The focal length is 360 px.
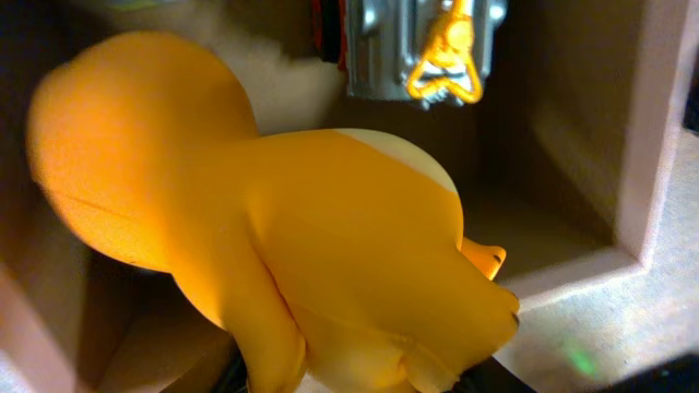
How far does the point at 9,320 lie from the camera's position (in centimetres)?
8.9

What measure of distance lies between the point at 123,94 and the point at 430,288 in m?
0.08

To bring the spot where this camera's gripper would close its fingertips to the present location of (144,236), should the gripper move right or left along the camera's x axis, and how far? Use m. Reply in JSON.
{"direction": "left", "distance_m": 0.048}

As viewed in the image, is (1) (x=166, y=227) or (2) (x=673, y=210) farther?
(2) (x=673, y=210)

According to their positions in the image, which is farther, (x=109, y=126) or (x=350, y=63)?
(x=350, y=63)

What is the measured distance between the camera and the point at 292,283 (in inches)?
2.75

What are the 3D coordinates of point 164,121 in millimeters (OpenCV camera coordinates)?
(-44, -18, 83)

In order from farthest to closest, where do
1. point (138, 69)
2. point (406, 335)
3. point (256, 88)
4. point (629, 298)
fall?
point (629, 298), point (256, 88), point (138, 69), point (406, 335)

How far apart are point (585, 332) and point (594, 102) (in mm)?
249

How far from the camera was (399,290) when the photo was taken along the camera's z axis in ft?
0.21

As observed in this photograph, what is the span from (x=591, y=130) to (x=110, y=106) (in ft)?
0.48

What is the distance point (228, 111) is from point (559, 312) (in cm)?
28.8

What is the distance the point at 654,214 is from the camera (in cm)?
11.1

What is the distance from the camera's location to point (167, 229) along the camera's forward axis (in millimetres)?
79

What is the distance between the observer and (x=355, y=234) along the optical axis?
0.224ft

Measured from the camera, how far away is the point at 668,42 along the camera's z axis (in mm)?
93

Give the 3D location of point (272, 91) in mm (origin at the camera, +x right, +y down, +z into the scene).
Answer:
(-38, -51, 170)

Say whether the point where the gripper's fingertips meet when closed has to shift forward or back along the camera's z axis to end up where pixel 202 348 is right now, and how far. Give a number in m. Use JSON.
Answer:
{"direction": "forward", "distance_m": 0.029}

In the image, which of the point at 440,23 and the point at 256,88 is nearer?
the point at 440,23

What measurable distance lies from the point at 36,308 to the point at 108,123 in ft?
0.19

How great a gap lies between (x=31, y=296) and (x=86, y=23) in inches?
4.44

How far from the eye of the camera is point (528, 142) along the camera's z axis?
15.7cm

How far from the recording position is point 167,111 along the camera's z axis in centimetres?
8.4

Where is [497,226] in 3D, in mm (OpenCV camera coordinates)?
(63, 13, 154)

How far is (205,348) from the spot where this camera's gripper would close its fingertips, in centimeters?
6.1

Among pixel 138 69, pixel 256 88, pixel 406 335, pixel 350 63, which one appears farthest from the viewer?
pixel 256 88

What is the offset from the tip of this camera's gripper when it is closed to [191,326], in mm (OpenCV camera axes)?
(-61, 16, 41)
